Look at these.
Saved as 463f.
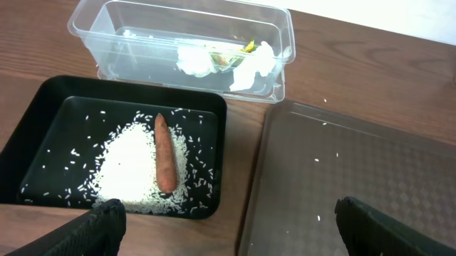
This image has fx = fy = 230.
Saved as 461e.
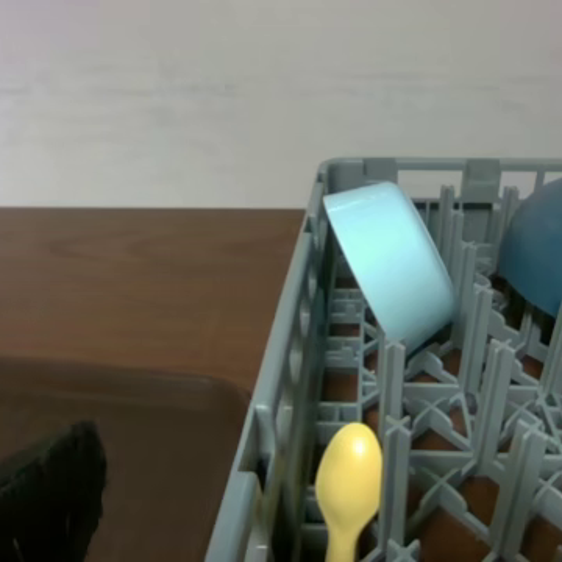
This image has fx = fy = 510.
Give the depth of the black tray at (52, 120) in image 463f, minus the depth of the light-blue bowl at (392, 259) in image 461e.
5.5 cm.

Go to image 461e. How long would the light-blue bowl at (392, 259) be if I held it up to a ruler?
10.2 cm.

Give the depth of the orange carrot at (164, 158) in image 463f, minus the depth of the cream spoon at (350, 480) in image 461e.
7.9 cm.

